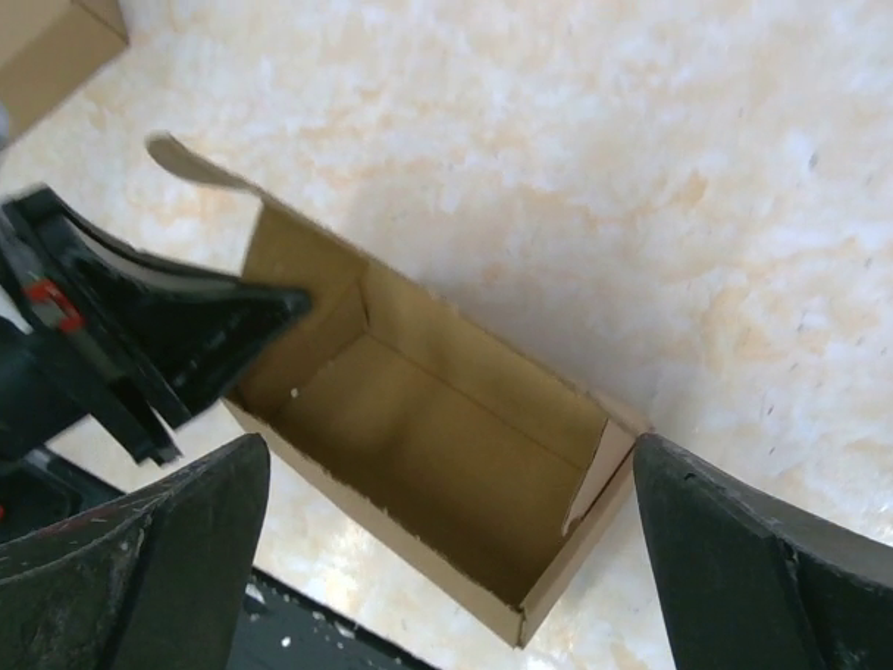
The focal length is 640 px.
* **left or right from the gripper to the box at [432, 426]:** left
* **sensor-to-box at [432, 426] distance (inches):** 14
